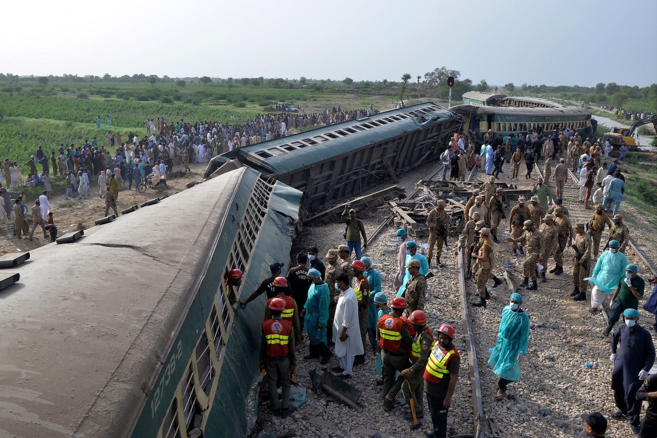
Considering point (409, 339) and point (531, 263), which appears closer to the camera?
point (409, 339)

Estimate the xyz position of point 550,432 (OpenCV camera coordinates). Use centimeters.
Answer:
(299, 287, 691)

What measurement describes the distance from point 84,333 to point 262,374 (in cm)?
323

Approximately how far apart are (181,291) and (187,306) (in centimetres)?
20

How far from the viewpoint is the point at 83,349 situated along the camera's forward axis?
362cm

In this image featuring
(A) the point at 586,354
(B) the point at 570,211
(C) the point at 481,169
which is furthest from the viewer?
(C) the point at 481,169

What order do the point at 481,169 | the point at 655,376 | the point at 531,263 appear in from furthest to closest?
the point at 481,169, the point at 531,263, the point at 655,376

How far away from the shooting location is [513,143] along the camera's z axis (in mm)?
26672

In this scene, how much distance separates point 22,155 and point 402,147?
2188 centimetres

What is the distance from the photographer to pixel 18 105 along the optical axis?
193ft

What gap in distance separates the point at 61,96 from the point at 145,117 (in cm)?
3145

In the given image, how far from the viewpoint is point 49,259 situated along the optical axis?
5625 mm

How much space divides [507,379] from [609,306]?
4597 mm

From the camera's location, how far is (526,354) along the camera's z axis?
8.92 meters

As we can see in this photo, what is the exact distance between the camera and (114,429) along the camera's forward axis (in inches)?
125

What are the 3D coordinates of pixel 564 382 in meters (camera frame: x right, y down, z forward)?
(3.74, 2.58, 8.14)

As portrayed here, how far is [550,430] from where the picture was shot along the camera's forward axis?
6953 mm

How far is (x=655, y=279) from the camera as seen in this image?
871 cm

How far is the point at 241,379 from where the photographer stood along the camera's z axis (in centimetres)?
617

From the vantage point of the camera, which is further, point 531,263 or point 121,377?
point 531,263

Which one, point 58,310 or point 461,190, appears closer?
point 58,310

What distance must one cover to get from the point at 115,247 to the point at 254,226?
4560mm

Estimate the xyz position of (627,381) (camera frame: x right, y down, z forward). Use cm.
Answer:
(408, 222, 702)
